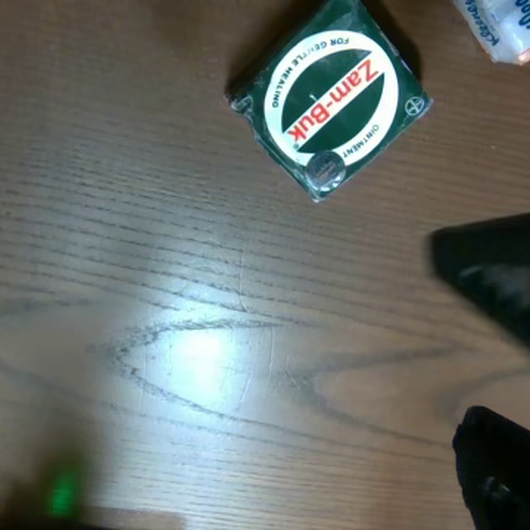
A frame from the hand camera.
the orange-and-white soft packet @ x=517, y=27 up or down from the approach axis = Up
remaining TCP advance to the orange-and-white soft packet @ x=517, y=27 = 13.7 centimeters
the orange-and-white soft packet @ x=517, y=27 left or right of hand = Right
